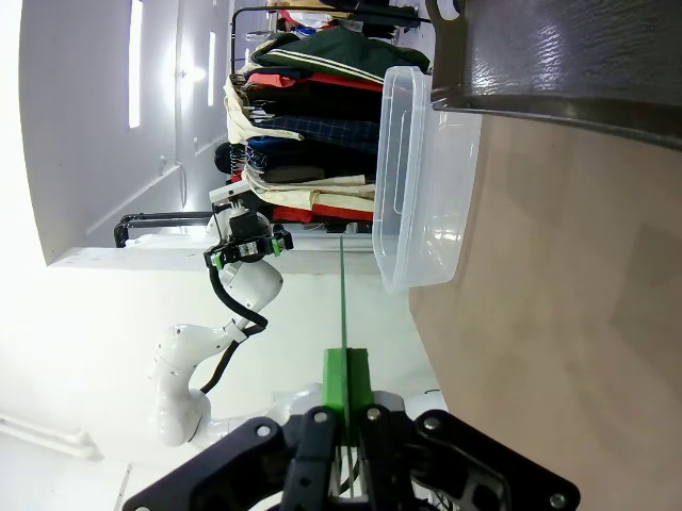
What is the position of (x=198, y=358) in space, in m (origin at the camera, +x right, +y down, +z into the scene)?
(-0.325, 0.209, 0.808)

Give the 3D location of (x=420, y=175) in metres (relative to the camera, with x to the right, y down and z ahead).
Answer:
(0.097, -0.114, 0.465)

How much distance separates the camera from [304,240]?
85.17 inches

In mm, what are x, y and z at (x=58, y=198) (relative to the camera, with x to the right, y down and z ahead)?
(-1664, -394, 1785)

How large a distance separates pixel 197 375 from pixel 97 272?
824 mm

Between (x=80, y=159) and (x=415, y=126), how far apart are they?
2389 millimetres

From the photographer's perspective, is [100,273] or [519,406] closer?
[519,406]

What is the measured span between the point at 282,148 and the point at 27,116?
139.9cm

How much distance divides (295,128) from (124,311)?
1336 millimetres

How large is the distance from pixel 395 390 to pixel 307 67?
5.811 feet

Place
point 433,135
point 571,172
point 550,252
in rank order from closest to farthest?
point 571,172 < point 550,252 < point 433,135

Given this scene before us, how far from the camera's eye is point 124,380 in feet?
6.861

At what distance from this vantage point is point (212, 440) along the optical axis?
30.78 inches

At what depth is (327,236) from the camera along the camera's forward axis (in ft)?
7.289

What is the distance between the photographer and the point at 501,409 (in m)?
0.407

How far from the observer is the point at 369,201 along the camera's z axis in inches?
73.00

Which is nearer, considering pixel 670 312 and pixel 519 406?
pixel 670 312

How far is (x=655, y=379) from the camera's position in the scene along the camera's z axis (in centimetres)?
18.5

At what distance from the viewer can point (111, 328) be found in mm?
1907

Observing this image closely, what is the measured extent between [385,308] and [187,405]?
1.253 m

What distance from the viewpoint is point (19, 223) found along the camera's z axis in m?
1.565

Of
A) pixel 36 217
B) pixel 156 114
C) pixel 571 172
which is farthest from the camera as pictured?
pixel 156 114

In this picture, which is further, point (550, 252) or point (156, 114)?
point (156, 114)
